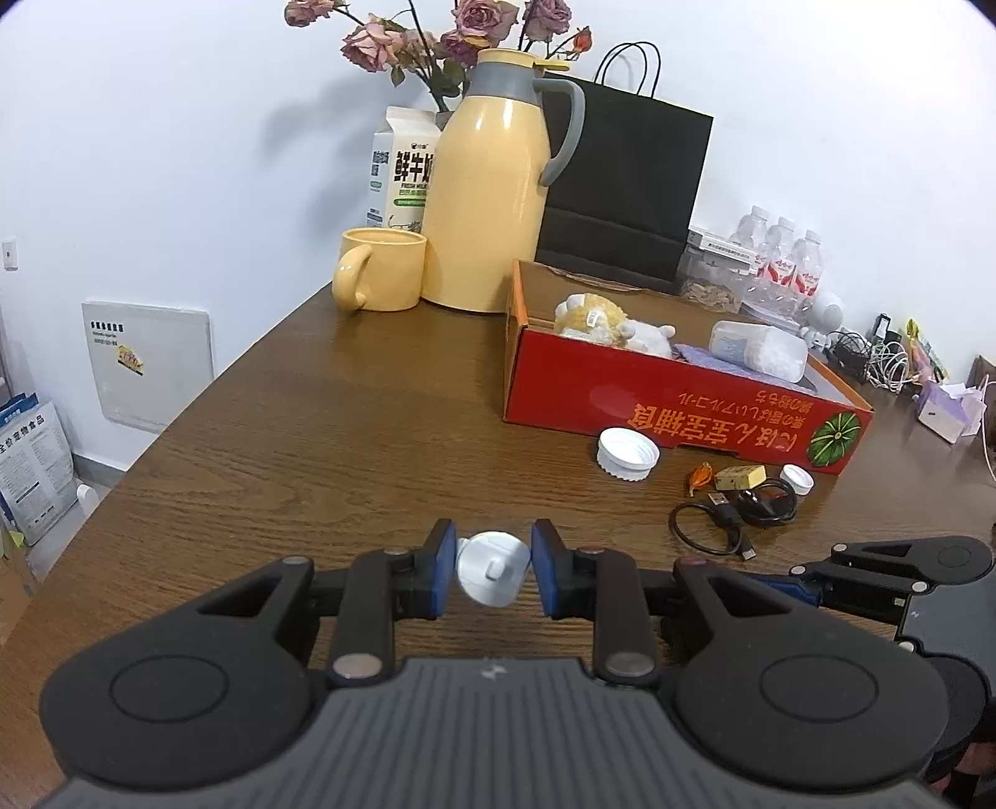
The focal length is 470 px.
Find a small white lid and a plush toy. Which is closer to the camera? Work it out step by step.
Small white lid: at (492, 560), depth ≈ 14.0 cm
Plush toy: at (592, 318), depth ≈ 35.9 cm
Comparison: 14.0 < 35.9
Closer: small white lid
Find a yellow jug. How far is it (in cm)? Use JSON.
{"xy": [492, 167], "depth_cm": 44.2}
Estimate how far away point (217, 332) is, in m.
0.812
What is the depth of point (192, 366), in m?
0.843
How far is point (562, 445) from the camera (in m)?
0.312
